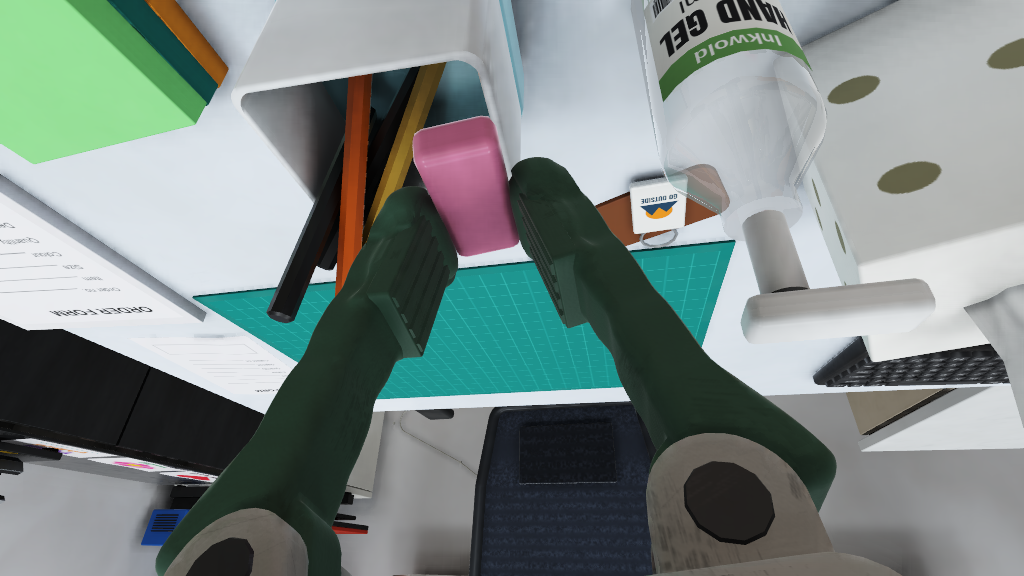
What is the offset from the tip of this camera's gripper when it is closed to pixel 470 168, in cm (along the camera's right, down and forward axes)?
(-0.1, -0.8, -2.6)

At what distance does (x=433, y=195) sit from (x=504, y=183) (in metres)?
0.02

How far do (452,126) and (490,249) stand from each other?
0.04m

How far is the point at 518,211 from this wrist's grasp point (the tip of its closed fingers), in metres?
0.01

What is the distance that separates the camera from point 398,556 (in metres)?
2.02

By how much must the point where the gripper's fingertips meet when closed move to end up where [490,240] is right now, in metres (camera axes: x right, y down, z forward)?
(0.002, 0.006, 0.002)

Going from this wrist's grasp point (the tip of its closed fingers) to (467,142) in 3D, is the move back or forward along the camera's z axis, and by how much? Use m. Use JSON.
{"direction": "back", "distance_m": 0.030}

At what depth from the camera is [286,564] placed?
60 millimetres

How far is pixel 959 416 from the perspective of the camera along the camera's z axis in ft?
2.83

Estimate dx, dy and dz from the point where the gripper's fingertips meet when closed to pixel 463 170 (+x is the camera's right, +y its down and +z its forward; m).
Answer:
(-0.003, -0.008, -0.025)

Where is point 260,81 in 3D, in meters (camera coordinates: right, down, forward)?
(-0.078, -0.064, 0.147)

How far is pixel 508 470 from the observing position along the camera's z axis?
1.21 meters

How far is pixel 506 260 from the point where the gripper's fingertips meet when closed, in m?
0.27

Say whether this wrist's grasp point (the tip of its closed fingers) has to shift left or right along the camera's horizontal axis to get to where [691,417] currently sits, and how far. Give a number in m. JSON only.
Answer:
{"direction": "right", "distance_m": 0.033}

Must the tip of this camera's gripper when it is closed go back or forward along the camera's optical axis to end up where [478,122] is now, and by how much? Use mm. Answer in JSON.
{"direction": "back", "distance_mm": 28}

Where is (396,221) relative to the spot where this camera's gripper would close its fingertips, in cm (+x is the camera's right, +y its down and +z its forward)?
(-2.0, 0.3, -1.6)

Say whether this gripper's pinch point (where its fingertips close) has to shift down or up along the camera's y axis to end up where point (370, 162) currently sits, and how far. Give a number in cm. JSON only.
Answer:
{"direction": "up", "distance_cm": 3.3}

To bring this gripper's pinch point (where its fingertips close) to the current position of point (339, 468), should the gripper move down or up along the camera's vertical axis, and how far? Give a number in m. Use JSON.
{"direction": "down", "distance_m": 0.053}

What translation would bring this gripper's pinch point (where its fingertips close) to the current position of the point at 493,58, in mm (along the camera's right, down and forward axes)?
(3, -55, 20)

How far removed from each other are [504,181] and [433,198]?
18 mm
